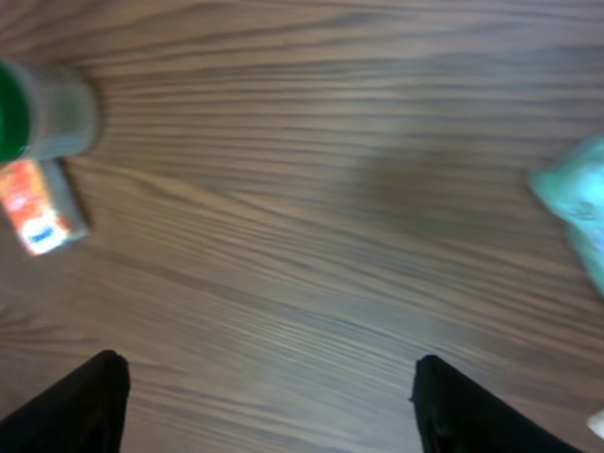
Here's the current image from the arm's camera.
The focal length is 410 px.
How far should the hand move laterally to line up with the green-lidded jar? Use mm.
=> left 161 mm
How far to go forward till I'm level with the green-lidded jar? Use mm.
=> 171 mm
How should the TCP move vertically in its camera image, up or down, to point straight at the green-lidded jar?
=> up
